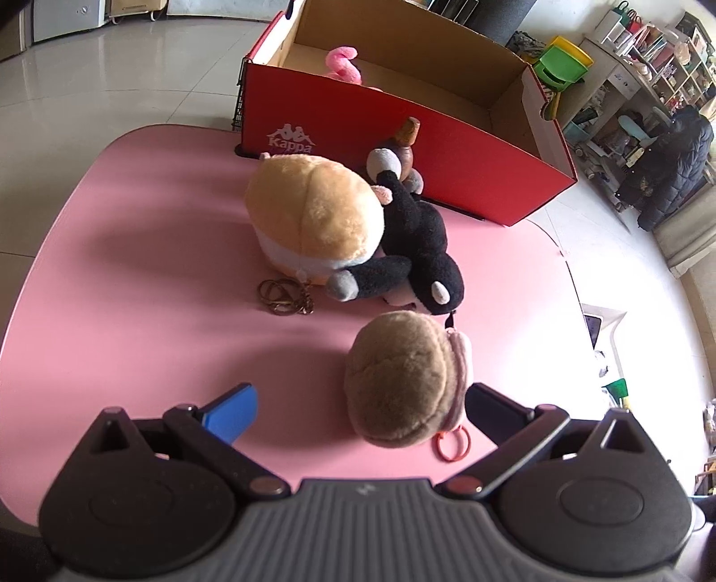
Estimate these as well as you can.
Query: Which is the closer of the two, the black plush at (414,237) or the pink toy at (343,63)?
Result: That's the black plush.
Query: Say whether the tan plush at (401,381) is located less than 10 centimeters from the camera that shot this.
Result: no
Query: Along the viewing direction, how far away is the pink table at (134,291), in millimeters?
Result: About 193 millimeters from the camera.
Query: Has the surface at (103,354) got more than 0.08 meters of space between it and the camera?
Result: yes
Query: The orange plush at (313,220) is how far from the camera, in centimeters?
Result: 17.0 centimeters from the camera.
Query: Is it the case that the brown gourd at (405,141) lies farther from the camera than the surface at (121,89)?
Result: no
